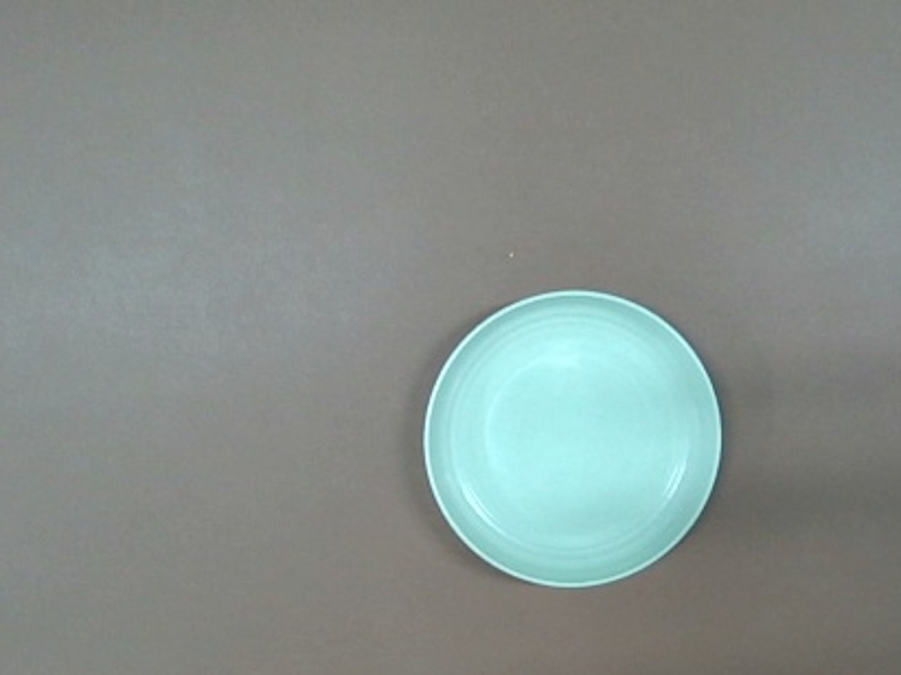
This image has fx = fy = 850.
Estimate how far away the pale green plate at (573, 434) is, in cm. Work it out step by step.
Physical span ≈ 18.1 cm
Edge pixels: (573, 292), (573, 586)
Span in pixels = 586 − 292 = 294 px
Distance = focal length × physical span / span in pixels = 850 × 18.1 / 294 = 52.3 cm
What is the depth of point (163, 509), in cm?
54.0
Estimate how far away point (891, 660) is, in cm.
55.4
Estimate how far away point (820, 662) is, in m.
0.555
